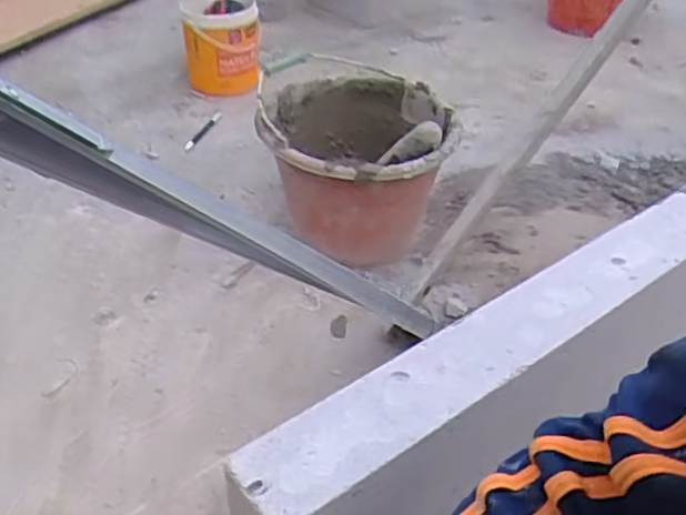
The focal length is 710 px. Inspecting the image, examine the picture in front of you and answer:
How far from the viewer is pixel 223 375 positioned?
33.92 inches

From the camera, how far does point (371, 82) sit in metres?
1.081

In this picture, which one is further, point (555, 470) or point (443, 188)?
point (443, 188)

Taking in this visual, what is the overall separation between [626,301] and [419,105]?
493 mm

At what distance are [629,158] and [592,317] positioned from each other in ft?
2.508

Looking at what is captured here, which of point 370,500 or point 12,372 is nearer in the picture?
point 370,500

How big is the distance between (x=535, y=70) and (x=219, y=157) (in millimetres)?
742

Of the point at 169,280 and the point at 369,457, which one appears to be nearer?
the point at 369,457

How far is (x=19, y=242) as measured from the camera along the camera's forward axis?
107.4 cm

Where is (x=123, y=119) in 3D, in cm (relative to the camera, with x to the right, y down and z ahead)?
(-43.8, -27.6, 141.2)

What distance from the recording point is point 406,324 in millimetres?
832

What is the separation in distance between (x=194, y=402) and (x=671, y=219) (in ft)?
1.870

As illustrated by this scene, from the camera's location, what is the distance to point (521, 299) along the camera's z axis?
2.168 ft

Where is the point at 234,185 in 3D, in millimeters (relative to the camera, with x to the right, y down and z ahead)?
(-185, -122, 1208)

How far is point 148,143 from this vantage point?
4.442 ft

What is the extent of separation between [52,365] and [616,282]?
0.668 m

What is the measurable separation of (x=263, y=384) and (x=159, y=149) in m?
0.605

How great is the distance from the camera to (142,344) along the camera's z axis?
2.962 ft

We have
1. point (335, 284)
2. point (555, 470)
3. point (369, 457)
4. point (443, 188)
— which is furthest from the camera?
point (443, 188)

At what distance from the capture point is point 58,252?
1054 mm

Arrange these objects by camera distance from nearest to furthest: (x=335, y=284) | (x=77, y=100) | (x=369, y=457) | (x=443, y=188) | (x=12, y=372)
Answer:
(x=369, y=457), (x=335, y=284), (x=12, y=372), (x=443, y=188), (x=77, y=100)

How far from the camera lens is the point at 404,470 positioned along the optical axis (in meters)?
0.533

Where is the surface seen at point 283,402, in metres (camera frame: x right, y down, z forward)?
(-0.069, 0.170, 0.827)
